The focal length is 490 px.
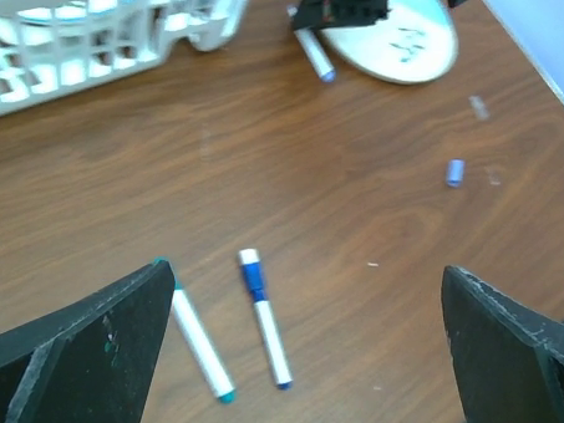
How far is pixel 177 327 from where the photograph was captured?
0.386 meters

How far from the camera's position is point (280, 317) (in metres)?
0.413

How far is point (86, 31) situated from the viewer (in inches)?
14.00

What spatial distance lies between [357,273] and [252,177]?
0.133 meters

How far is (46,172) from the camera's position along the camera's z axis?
0.405m

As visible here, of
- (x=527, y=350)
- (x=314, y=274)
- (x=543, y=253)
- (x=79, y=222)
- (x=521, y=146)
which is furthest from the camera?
(x=521, y=146)

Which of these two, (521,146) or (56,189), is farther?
(521,146)

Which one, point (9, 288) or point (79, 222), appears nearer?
point (9, 288)

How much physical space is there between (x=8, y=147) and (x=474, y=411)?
404 millimetres

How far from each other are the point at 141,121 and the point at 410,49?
34.3cm

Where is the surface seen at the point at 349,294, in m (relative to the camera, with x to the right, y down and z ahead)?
(0.062, 0.075, 0.440)

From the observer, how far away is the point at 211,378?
1.219ft

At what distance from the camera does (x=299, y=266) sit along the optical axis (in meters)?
0.437

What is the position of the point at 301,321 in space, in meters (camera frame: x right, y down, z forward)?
(0.018, 0.094, 0.417)

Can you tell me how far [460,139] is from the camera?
565 mm

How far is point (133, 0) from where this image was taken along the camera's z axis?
1.192 ft

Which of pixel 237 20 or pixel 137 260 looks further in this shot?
pixel 237 20

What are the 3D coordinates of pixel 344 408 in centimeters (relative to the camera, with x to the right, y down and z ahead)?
(5.1, 16.1, 39.8)

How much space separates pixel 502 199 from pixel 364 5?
0.896ft

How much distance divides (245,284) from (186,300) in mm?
52

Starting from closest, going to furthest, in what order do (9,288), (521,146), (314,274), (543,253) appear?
1. (9,288)
2. (314,274)
3. (543,253)
4. (521,146)

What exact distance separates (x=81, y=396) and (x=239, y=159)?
1.224ft

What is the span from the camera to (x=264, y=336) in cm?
39.9
